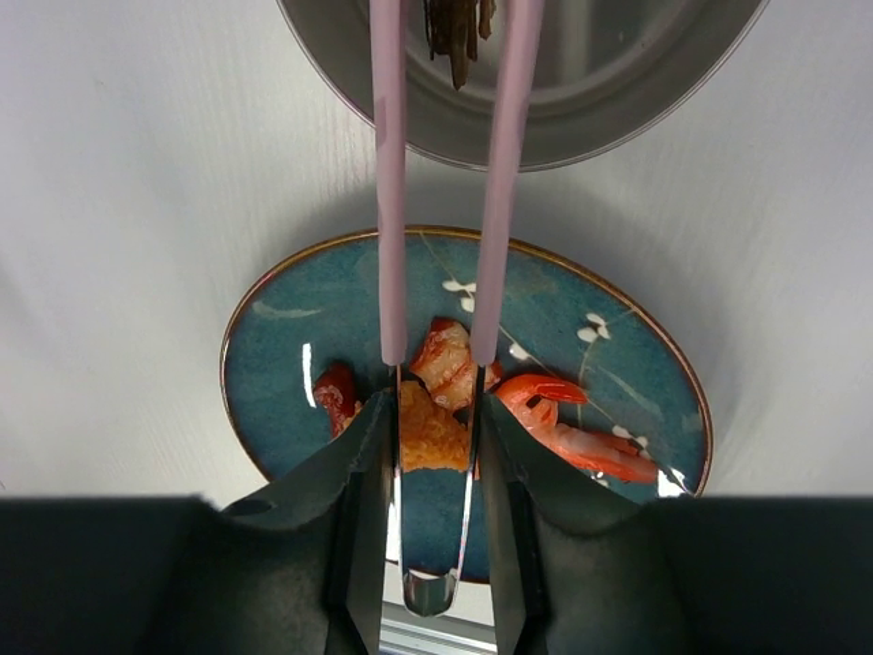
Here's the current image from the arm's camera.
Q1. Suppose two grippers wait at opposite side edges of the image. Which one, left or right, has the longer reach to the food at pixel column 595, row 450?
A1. left

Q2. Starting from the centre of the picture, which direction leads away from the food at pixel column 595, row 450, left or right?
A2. left

